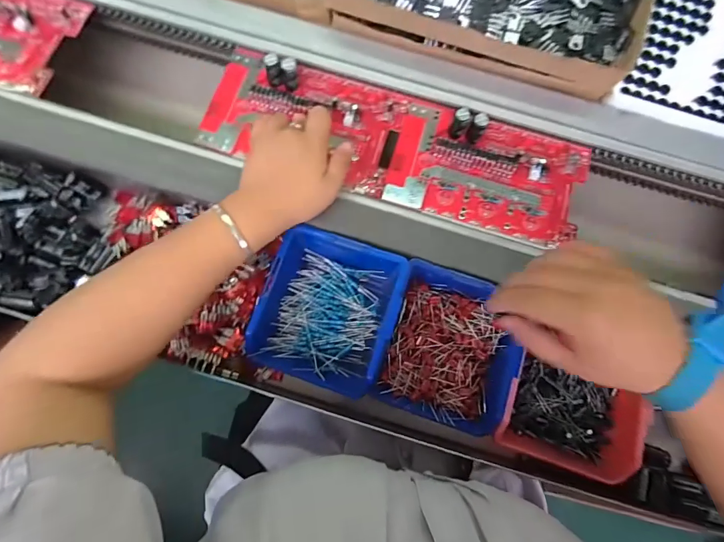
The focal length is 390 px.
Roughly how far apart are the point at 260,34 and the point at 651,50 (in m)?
0.43

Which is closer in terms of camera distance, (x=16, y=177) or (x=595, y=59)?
(x=595, y=59)

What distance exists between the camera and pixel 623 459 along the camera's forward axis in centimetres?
33.4

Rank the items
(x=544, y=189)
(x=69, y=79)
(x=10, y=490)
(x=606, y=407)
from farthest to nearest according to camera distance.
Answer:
(x=69, y=79) > (x=544, y=189) > (x=606, y=407) > (x=10, y=490)

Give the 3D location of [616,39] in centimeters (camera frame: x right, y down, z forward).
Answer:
(25.1, -22.8, 38.5)

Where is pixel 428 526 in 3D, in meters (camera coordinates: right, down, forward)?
(0.042, 0.163, 0.249)

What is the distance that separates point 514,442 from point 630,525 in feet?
0.68

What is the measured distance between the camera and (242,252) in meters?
0.31

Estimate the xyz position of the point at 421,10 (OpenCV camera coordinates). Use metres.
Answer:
(0.058, -0.252, 0.377)

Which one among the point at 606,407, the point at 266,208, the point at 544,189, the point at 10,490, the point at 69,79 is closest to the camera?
the point at 10,490

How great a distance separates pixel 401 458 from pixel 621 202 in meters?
0.45

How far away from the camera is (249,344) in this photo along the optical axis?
1.154 feet

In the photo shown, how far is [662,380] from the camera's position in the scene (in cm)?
24.2

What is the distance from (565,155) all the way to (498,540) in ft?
1.20

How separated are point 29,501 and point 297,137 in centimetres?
28.8

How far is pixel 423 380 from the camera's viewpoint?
0.36 metres

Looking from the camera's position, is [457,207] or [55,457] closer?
[55,457]

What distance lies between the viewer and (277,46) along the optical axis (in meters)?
0.43

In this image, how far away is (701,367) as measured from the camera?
23.5 centimetres

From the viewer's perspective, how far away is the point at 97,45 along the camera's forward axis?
548mm

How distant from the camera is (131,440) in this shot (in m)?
0.44

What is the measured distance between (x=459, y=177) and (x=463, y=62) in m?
0.14

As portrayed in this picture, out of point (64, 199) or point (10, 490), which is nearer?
point (10, 490)
